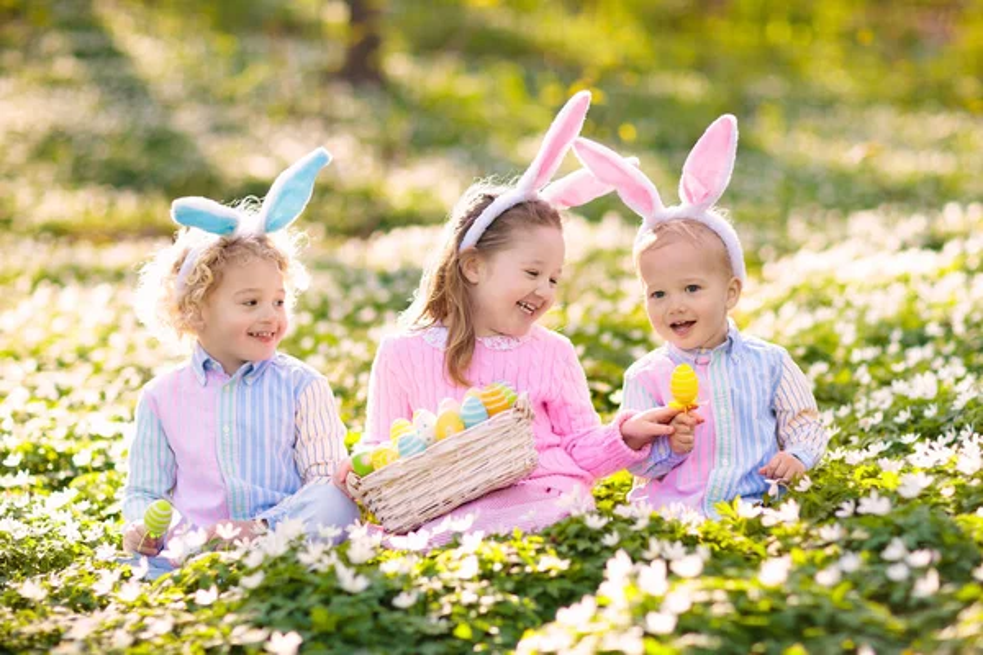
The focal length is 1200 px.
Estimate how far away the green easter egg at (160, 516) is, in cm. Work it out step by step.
Edge pixels: (158, 499), (158, 539)
Actual size ≈ 13.7 cm
Size in pixels = 539 − 499 = 40 px
Depth = focal length × actual size ÷ size in pixels = 1200 × 13.7 ÷ 40 = 411.0 cm
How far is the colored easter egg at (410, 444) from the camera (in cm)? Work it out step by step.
Edge pixels: (397, 451), (425, 439)
Actual size ≈ 10.1 cm
Size in pixels = √((425 − 397)² + (451 − 439)²) = 30 px
Depth = focal length × actual size ÷ size in pixels = 1200 × 10.1 ÷ 30 = 404.0 cm
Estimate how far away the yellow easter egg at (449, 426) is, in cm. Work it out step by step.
Edge pixels: (443, 410), (443, 439)
Actual size ≈ 9.8 cm
Size in pixels = 439 − 410 = 29 px
Depth = focal length × actual size ÷ size in pixels = 1200 × 9.8 ÷ 29 = 405.5 cm
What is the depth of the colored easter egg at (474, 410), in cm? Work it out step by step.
Edge pixels: (466, 398), (478, 424)
Actual size ≈ 9.8 cm
Size in pixels = √((478 − 466)² + (424 − 398)²) = 29 px
Depth = focal length × actual size ÷ size in pixels = 1200 × 9.8 ÷ 29 = 405.5 cm
